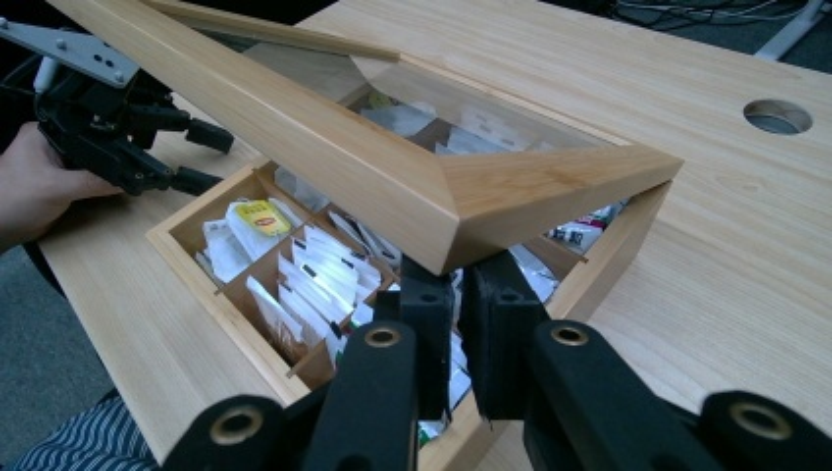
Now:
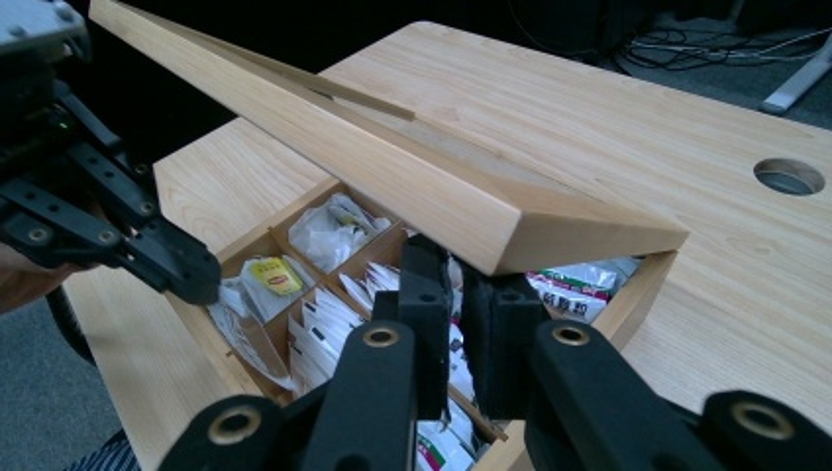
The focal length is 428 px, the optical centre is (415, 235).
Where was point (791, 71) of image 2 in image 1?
[775, 30]
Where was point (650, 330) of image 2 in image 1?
[640, 266]
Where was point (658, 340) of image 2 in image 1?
[649, 275]
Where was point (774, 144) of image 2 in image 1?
[763, 85]
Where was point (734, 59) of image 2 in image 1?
[719, 19]
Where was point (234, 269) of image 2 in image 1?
[218, 212]
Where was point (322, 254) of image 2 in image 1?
[310, 196]
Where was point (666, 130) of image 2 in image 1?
[656, 74]
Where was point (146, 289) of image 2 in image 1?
[126, 242]
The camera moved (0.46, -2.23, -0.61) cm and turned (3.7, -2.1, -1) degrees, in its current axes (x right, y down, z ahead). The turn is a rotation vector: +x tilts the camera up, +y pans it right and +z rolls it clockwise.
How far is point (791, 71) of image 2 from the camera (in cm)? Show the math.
Match in image 1: (775, 30)
Lens distortion: small
With the camera's turn undone = (775, 30) rotated by (-3.7, 2.1, 1) degrees = (795, 63)
Shift in y = 63 - 71 = -8 px, too small to triangulate
Estimated depth ≈ 153.3 cm
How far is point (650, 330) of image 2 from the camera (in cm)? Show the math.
Match in image 1: (640, 266)
Lens distortion: small
With the camera's turn undone = (640, 266) rotated by (-3.7, 2.1, 1) degrees = (661, 299)
Shift in y = 299 - 330 = -31 px
Pixels from centre = 299 - 235 = 64 px
Depth = (focal length × move down - pixels from centre × move ahead) / shift = (428 × (-2.23) - 64 × (-0.61)) / (-31) = (-954.44 - (-39.04)) / (-31) = -915.4 / (-31) = 29.5 cm
